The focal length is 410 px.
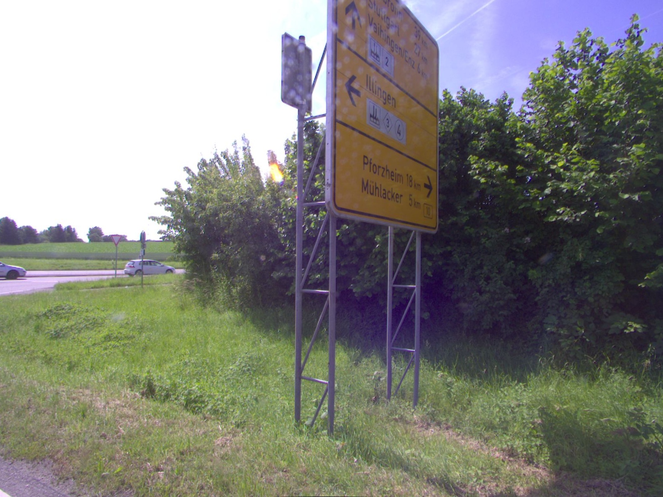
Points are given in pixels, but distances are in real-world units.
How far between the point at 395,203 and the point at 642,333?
13.0ft

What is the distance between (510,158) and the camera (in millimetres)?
7746

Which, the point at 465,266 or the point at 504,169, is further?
the point at 465,266

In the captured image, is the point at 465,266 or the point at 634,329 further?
the point at 465,266

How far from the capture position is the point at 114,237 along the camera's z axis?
26121 millimetres

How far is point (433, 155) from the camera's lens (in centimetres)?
568

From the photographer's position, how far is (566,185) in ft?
20.3

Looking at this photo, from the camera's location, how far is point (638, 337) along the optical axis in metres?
5.83

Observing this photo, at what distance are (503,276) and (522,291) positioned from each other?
53 cm

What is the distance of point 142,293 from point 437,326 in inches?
569

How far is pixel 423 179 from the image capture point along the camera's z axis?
532 cm

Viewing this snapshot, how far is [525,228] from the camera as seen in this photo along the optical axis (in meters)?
7.22

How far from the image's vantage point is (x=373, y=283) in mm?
7449

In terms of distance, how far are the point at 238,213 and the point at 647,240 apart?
878cm

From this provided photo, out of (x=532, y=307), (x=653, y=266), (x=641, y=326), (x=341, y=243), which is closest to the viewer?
(x=641, y=326)

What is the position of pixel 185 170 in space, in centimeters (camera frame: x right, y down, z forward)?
(-498, -256, 1379)

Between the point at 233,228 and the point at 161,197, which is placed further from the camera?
the point at 161,197

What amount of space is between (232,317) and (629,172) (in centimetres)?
846

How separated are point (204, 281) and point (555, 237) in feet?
36.1

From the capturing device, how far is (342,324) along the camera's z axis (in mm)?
8647

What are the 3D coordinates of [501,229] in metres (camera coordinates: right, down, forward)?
(3.18, -0.34, 7.70)

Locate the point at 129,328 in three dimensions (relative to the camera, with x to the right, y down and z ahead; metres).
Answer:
(-4.64, 1.75, 9.20)

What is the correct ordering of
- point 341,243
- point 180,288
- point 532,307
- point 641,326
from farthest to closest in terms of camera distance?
point 180,288, point 341,243, point 532,307, point 641,326
